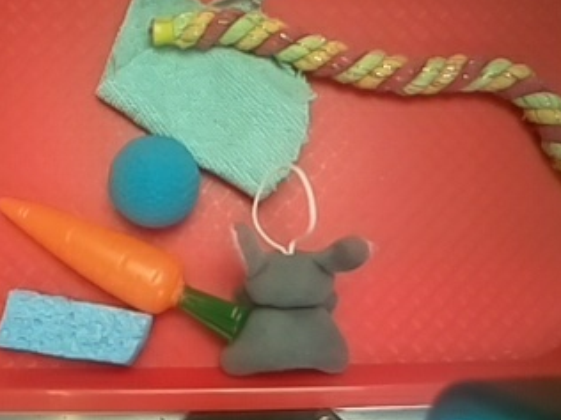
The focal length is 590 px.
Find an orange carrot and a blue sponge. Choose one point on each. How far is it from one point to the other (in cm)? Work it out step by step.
Orange carrot: at (91, 254), depth: about 27.2 cm
Blue sponge: at (71, 328), depth: about 26.9 cm
Offset in the image plane: about 3.5 cm
Depth offset = 27.2 - 26.9 = 0.3 cm
Distance = sqrt(offset in the image plane^2 + depth offset^2) = sqrt(3.5^2 + 0.3^2) = 3.5 cm
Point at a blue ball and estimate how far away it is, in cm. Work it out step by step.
Pixel: (155, 181)
Edges: (145, 227), (163, 137)
Size in the image = sqrt((163 - 145)^2 + (227 - 137)^2) = 92 px
Real size: about 4.1 cm
Distance = focal length * real size / size in the image = 590 * 4.1 / 92 = 26.3 cm
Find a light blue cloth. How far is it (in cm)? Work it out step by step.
Pixel: (206, 96)
Edges: (120, 29), (300, 150)
Size in the image = sqrt((300 - 120)^2 + (150 - 29)^2) = 217 px
Real size: about 10.7 cm
Distance = focal length * real size / size in the image = 590 * 10.7 / 217 = 29.1 cm
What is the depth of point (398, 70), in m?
0.280
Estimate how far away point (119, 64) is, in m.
0.285
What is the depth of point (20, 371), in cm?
27.7
